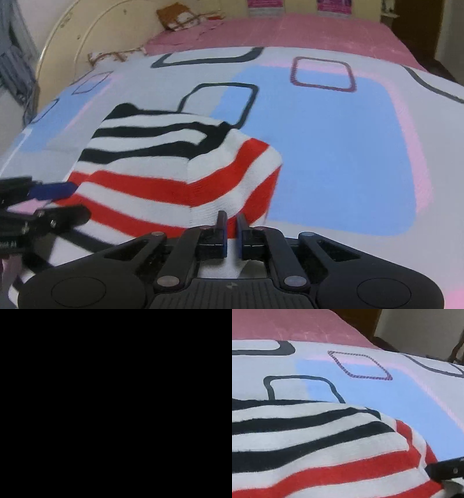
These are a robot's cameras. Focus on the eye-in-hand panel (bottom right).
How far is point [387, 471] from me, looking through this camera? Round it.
20 centimetres.
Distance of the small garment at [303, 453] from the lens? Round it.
19 centimetres.
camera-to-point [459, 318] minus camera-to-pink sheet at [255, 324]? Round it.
124 centimetres.
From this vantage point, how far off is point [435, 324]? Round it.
292 centimetres.
